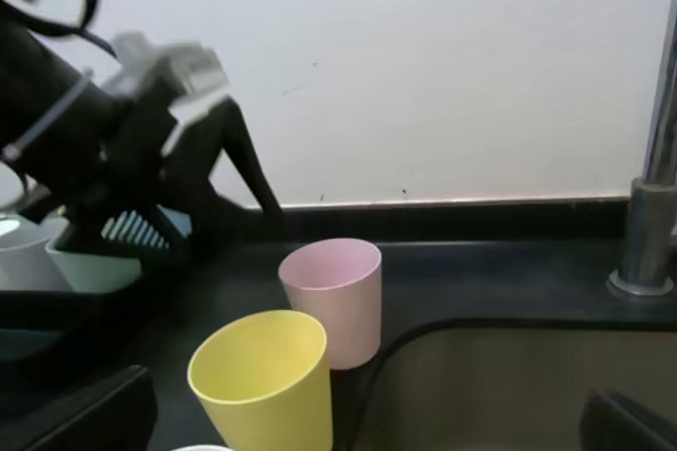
### Between the faucet and the image centre, which has the smaller pixel x-coordinate, the centre or the object?
the centre

### Would a left-to-right scan of this photo reach the pink cup before the faucet?
yes

